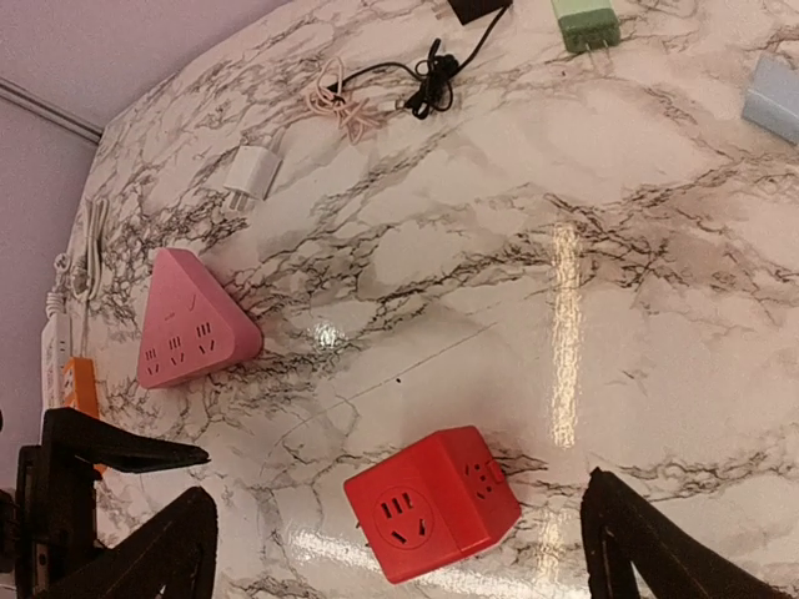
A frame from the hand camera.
If you listed the objects in the order a Hebrew reader scans a line, which comes last, the green plug or the red socket cube @ (437, 502)?
Answer:
The red socket cube.
Judged from the camera's view, is the sentence 'the green plug is not on the gripper's left' true or false?
Answer:
True.
In standard image coordinates, where y grows downward, which of the red socket cube @ (437, 502) or the green plug has the larger y value?
Answer:
The red socket cube.
